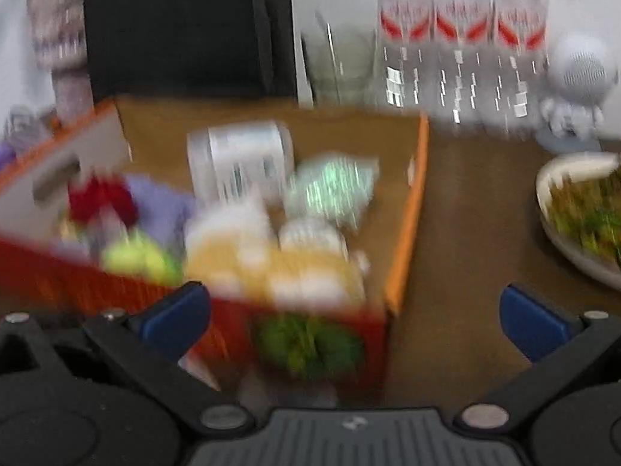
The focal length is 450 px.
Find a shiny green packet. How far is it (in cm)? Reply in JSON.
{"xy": [331, 184], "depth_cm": 31.3}
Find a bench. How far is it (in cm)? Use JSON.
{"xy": [463, 229], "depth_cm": 35.0}
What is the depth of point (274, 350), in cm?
20.9
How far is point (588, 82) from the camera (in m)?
0.424
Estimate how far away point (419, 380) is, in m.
0.228
